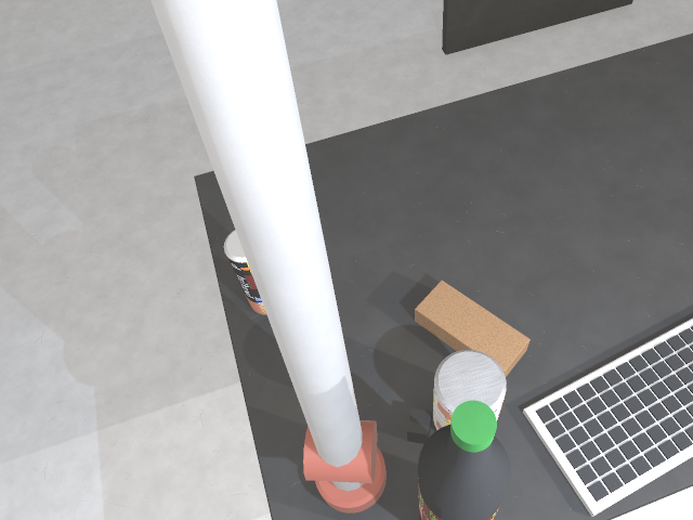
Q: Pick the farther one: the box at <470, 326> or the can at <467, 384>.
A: The box.
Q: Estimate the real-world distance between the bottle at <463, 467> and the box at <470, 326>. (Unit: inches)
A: It's about 12.2 inches.
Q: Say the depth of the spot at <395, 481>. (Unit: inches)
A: It's roughly 26.2 inches from the lens.
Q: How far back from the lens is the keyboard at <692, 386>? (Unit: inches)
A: It's 26.3 inches away.
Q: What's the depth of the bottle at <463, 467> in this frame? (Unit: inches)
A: Close to 16.9 inches.
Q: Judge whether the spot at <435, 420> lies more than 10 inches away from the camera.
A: yes
